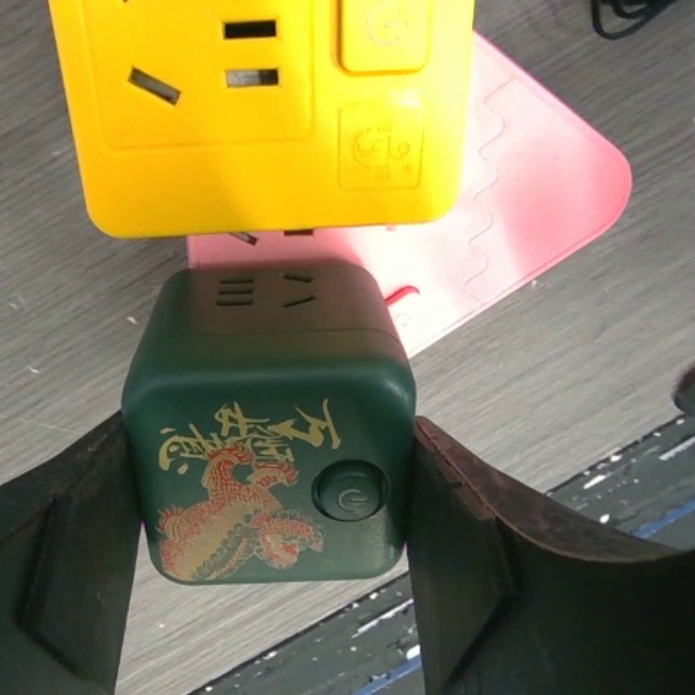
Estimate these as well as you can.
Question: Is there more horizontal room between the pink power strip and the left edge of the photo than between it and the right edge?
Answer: yes

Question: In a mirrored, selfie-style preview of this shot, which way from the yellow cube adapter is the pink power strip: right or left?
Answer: left

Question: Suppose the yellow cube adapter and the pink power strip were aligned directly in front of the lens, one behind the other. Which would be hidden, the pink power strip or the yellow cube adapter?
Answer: the pink power strip

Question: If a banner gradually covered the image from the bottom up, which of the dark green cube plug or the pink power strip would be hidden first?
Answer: the dark green cube plug

